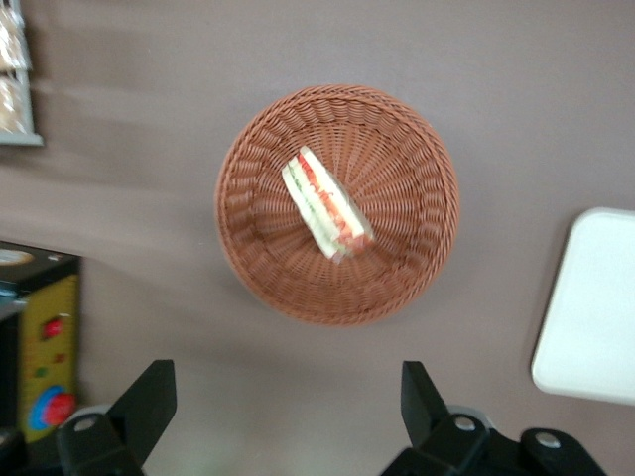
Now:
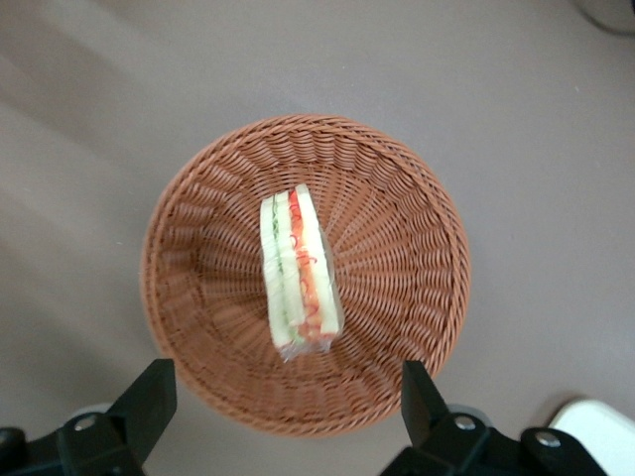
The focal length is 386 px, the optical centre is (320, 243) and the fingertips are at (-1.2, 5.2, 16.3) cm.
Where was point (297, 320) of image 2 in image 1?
[335, 236]
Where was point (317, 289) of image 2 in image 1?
[339, 211]
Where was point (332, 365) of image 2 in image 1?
[382, 264]
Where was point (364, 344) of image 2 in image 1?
[398, 240]
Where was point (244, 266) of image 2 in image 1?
[290, 221]
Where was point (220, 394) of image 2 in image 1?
[312, 312]
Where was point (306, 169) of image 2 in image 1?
[301, 134]
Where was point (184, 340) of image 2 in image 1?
[273, 287]
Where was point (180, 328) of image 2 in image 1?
[266, 280]
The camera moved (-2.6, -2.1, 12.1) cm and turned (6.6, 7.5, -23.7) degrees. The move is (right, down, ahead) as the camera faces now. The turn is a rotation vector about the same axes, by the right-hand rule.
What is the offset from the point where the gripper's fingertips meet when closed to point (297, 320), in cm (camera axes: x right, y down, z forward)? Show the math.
In image 1: (335, 236)
Lens distortion: small
Corrected for the turn = (335, 236) rotated by (-6.6, -7.5, 23.7) degrees = (278, 276)
Parallax in y = 276 - 320 = -44 px
Pixels from centre = 276 - 243 = 33 px
Depth = (focal length * move down - pixels from centre * move ahead) / parallax = (386 * (-2.1) - 33 * 12.1) / (-44) = (-810.6 - 399.3) / (-44) = -1209.9 / (-44) = 27.5 cm
Right of the camera = (x - centre x) * depth / focal length = (297 - 320) * 27.5 / 386 = -1.6 cm
Down from the camera = (y - centre y) * depth / focal length = (320 - 243) * 27.5 / 386 = 5.5 cm
Offset = (right, down, depth) - fingertips = (-1.6, 5.5, 27.5) - (-1.2, 5.2, 16.3) = (-0.4, 0.3, 11.2) cm
Between the fingers? no
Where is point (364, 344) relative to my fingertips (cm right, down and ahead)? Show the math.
In image 1: (398, 240)
Lens distortion: small
Corrected for the turn = (398, 240) rotated by (-6.6, -7.5, 23.7) degrees = (334, 304)
Parallax in y = 304 - 344 = -40 px
Pixels from centre = 304 - 243 = 61 px
Depth = (focal length * move down - pixels from centre * move ahead) / parallax = (386 * (-2.1) - 61 * 12.1) / (-40) = (-810.6 - 738.1) / (-40) = -1548.7 / (-40) = 38.7 cm
Right of the camera = (x - centre x) * depth / focal length = (364 - 320) * 38.7 / 386 = 4.4 cm
Down from the camera = (y - centre y) * depth / focal length = (344 - 243) * 38.7 / 386 = 10.1 cm
Offset = (right, down, depth) - fingertips = (4.4, 10.1, 38.7) - (-1.2, 5.2, 16.3) = (5.6, 4.9, 22.4) cm
Between the fingers? no
